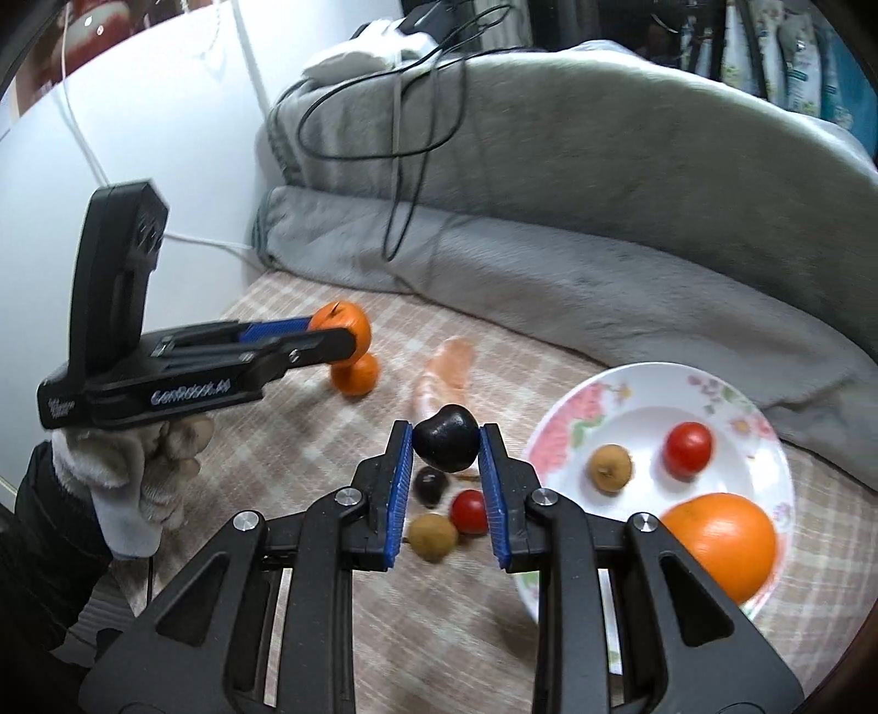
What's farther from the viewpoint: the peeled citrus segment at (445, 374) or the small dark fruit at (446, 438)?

The peeled citrus segment

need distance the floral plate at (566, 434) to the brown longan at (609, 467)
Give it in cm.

3.1 cm

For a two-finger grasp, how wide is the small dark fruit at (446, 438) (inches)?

0.9 in

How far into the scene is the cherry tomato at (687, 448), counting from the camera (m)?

0.144 m

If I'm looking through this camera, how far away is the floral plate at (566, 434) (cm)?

17.1 cm

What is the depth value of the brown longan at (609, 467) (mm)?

152 mm

